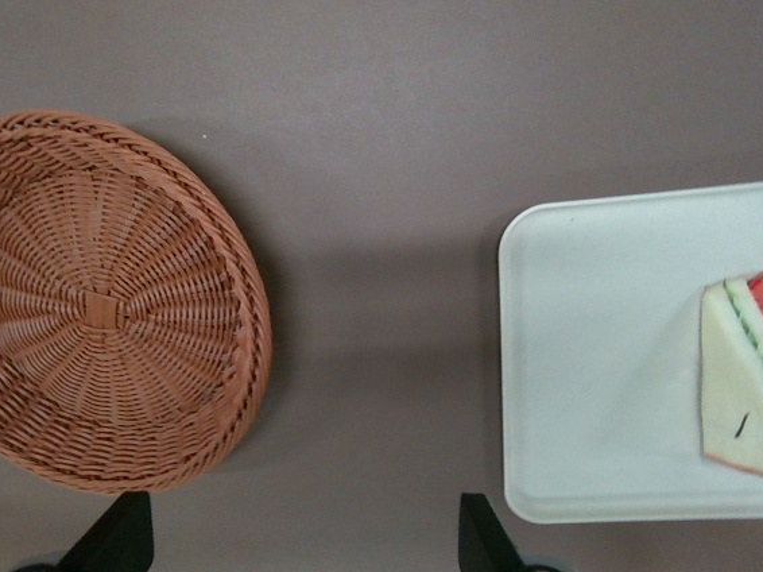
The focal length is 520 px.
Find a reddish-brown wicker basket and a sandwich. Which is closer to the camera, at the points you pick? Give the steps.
Reddish-brown wicker basket: pixel (89, 297), depth ~ 41.9 cm
Sandwich: pixel (742, 391), depth ~ 35.5 cm
Compare the depths: 35.5 < 41.9
Answer: sandwich
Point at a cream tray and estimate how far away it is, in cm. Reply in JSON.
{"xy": [589, 364], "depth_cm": 40.5}
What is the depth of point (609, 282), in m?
0.385
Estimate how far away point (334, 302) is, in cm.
41.3
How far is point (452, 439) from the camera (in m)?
0.438
